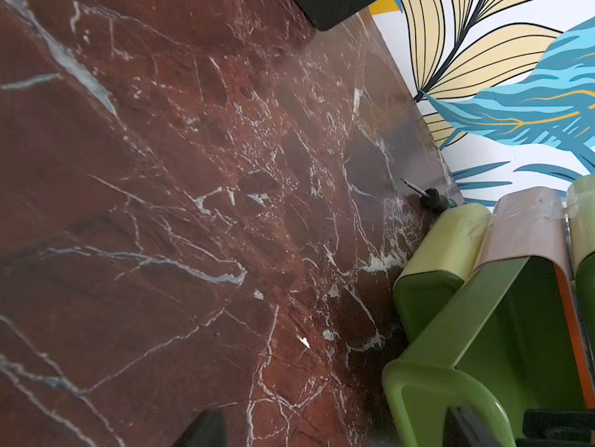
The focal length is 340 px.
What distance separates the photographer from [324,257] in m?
0.27

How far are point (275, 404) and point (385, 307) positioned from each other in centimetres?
15.6

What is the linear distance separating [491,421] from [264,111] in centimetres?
21.9

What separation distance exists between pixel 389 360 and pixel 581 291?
16.1 centimetres

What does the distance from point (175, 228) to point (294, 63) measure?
178 mm

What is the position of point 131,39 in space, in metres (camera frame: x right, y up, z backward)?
(-0.082, 0.086, -0.183)

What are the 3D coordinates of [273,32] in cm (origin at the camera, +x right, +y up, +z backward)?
(-1.7, 14.1, -27.6)

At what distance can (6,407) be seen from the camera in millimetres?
122

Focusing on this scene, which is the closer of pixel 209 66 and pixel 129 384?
pixel 129 384

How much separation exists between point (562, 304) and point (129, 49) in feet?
1.13

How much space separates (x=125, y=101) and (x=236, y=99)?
0.07m

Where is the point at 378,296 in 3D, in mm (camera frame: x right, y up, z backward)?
(77, -64, -317)

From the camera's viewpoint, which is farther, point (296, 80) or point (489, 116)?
point (489, 116)

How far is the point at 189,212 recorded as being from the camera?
187mm

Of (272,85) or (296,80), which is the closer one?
(272,85)

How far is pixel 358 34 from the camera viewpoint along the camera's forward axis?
40.6 centimetres

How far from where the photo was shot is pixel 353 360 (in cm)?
26.7

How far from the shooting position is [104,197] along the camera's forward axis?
15.8cm

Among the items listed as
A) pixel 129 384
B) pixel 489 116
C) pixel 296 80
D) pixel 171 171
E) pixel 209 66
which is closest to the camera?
pixel 129 384

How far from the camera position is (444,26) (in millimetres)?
449

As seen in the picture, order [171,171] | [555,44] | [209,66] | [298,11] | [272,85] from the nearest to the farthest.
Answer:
[171,171] → [209,66] → [272,85] → [298,11] → [555,44]

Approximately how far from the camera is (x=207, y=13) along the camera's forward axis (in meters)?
0.23

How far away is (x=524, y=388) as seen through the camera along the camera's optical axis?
1.038ft
